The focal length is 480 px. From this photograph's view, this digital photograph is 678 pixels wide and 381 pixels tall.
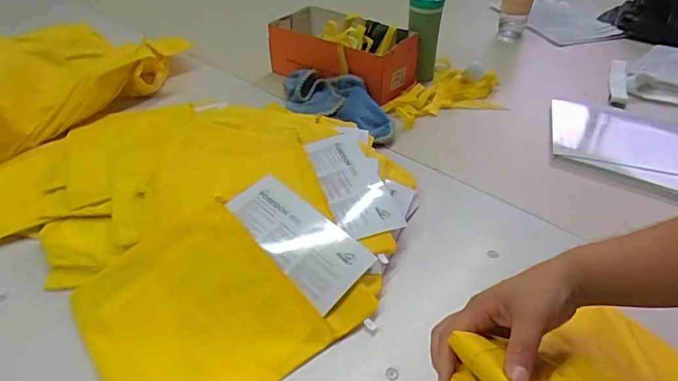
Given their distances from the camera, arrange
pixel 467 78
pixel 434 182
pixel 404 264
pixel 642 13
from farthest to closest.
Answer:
1. pixel 642 13
2. pixel 467 78
3. pixel 434 182
4. pixel 404 264

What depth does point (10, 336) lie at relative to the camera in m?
0.564

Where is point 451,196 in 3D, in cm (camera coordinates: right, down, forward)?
(18.1, 0.9, 77.0)

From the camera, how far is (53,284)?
618 millimetres

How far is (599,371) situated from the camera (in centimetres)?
41.0

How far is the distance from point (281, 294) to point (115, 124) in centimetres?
53.7

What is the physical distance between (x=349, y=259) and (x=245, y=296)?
136 millimetres

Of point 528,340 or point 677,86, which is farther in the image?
point 677,86

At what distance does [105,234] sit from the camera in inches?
26.11

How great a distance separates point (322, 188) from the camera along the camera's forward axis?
0.696 metres

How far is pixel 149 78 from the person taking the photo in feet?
3.314

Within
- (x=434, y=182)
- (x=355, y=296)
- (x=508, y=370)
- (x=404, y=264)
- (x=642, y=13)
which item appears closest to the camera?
(x=508, y=370)

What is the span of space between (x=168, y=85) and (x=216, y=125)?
1.043 feet

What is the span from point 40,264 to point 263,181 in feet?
1.044

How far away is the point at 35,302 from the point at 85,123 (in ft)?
1.509

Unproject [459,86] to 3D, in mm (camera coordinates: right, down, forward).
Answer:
(271, -234, 1073)

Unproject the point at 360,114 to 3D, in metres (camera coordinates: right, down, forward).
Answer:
(0.042, -0.149, 0.934)

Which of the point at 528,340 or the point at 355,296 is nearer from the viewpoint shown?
the point at 528,340

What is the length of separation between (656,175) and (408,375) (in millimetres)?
620

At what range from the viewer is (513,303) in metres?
0.383

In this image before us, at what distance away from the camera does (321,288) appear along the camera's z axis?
23.18 inches

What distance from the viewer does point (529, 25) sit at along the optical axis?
1.418m
